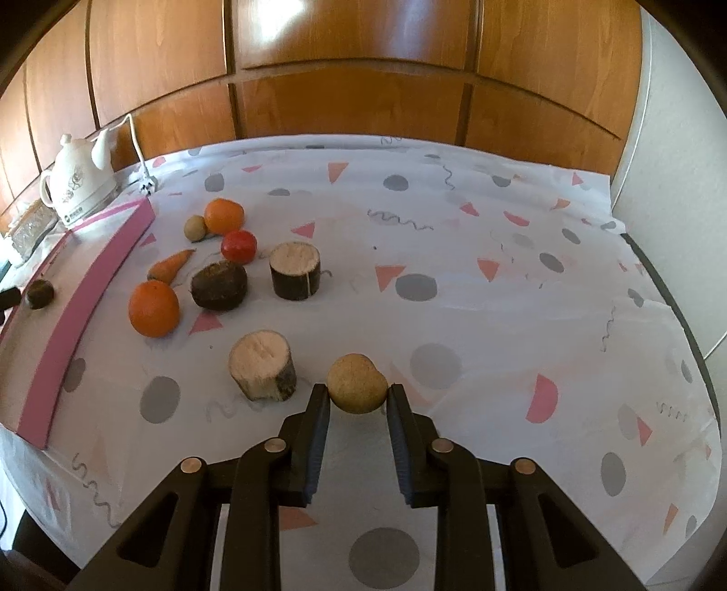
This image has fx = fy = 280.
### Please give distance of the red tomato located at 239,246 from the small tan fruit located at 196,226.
7 cm.

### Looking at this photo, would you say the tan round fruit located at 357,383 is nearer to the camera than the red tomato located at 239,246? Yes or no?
Yes.

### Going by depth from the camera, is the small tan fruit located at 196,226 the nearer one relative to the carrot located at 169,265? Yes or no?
No.

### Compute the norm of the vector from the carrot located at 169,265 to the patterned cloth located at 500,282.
27 cm.

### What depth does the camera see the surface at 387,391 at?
12 cm.

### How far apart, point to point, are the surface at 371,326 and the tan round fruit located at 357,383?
7 cm.

